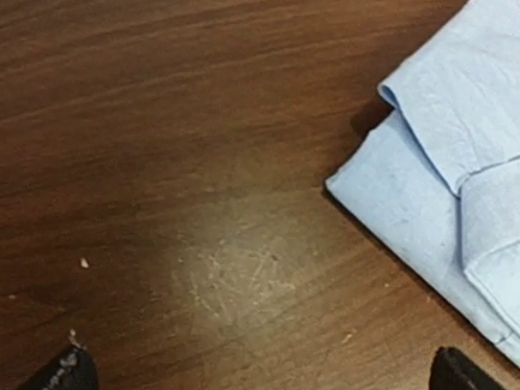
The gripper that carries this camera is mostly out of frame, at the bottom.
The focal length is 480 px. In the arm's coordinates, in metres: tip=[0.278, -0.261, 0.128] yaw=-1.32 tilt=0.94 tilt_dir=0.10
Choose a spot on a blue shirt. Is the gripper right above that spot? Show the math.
Blue shirt: pixel (515, 95)
Going straight down, the gripper lands at: (211, 370)
Error right in the picture ≈ 0.162 m
Error up in the picture ≈ 0.138 m
Picture right, in the arm's axes = (cos(yaw), sin(yaw)) = (cos(-1.32), sin(-1.32)) = (0.248, -0.969)
Picture up, in the arm's axes = (-sin(yaw), cos(yaw)) = (0.969, 0.248)
Move = error right × picture right + error up × picture up = 0.162 × (0.248, -0.969) + 0.138 × (0.969, 0.248) = (0.174, -0.123) m
Target = tip + move = (0.278, -0.261) + (0.174, -0.123) = (0.452, -0.384) m
Distance to move = √(0.174² + (-0.123)²) = 0.213 m
Lined up (within 0.02 m)? 0.213 ≥ 0.02, so no
